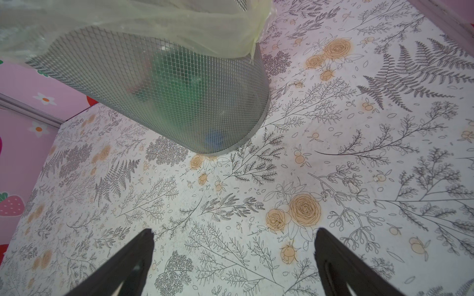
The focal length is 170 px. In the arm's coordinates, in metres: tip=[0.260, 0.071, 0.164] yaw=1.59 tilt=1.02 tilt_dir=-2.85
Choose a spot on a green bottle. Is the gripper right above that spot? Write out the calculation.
Green bottle: at (177, 82)
Going straight down, the gripper lands at: (280, 239)
Error right in the image ≈ -0.054 m
Error up in the image ≈ 0.129 m
Image right, in the arm's axes = (cos(yaw), sin(yaw)) = (cos(1.59), sin(1.59)) = (-0.019, 1.000)
Image up, in the arm's axes = (-sin(yaw), cos(yaw)) = (-1.000, -0.019)
Move = error right × image right + error up × image up = -0.054 × (-0.019, 1.000) + 0.129 × (-1.000, -0.019) = (-0.128, -0.056) m
Goal = tip + move = (0.260, 0.071) + (-0.128, -0.056) = (0.132, 0.015) m
Distance to move = √((-0.128)² + (-0.056)²) = 0.140 m
Lined up (within 0.02 m)? 0.140 ≥ 0.02, so no
